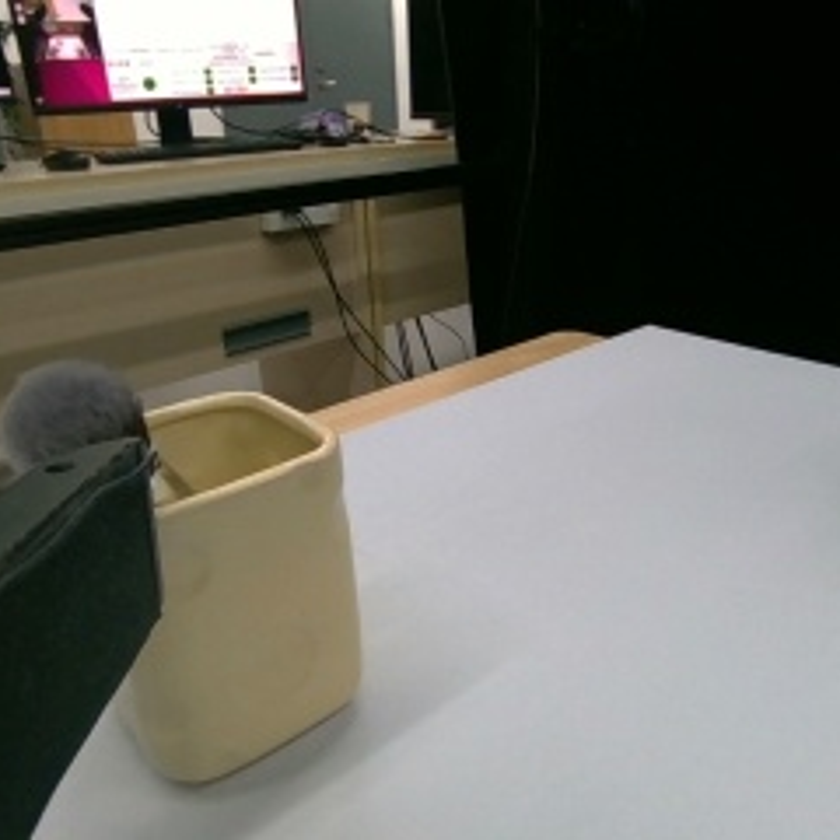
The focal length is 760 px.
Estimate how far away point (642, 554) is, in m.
0.379
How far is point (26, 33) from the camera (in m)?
1.528
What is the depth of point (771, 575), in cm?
35.7
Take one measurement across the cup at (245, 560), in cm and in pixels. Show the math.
Real size ≈ 13.5 cm
Edges: (245, 393), (245, 768)
Apparent size = 768 - 393 = 375 px
